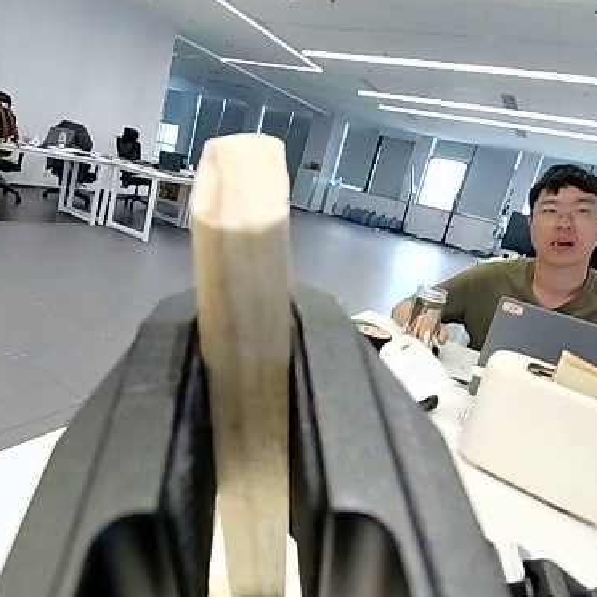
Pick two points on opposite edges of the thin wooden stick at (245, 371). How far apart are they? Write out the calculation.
Actual span ≈ 1.2 cm
Edge pixels: (207, 372), (287, 370)
Apparent span = √((287 − 207)² + (372 − 370)²) = 80 px
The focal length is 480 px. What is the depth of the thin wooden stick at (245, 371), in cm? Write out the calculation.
Distance from the camera = focal length × actual span / apparent span = 480 × 1.2 / 80 = 7.2 cm
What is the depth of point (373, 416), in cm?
6.1
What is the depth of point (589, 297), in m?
1.037
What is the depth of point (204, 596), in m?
0.074
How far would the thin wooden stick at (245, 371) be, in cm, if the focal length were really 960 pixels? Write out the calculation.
Distance from the camera = focal length × actual span / apparent span = 960 × 1.2 / 80 = 14.4 cm
